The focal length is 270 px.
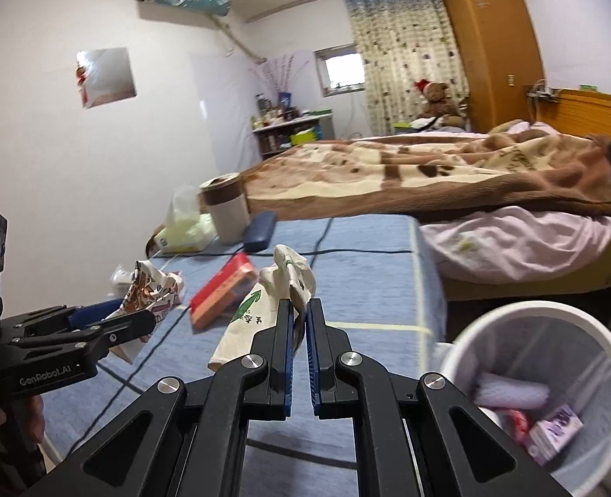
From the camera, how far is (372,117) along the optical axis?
2.34 m

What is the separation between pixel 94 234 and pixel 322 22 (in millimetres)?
2705

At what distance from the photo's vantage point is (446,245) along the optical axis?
0.52 m

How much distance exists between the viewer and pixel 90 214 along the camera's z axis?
3.379ft

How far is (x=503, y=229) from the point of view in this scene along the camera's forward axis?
487 mm

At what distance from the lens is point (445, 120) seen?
76.90 inches

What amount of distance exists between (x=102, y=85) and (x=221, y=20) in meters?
1.52

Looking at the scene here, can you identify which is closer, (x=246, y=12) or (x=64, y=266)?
(x=64, y=266)

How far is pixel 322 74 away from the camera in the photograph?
2.33 m

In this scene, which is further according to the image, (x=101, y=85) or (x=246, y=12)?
(x=246, y=12)

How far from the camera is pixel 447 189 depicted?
0.56m

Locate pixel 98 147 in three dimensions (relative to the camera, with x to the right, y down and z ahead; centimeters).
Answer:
(-109.1, -53.1, 103.3)

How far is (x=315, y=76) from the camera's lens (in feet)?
7.67

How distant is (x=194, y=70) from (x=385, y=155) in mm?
1636

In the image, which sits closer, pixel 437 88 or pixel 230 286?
pixel 230 286

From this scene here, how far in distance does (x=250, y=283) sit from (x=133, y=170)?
1.41 meters

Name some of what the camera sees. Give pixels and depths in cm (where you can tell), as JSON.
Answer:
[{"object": "white trash bin", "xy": [519, 323]}, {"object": "cream paper bag", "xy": [257, 305], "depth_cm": 16.4}]

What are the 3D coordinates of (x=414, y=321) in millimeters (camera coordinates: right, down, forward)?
(116, 78, 262)
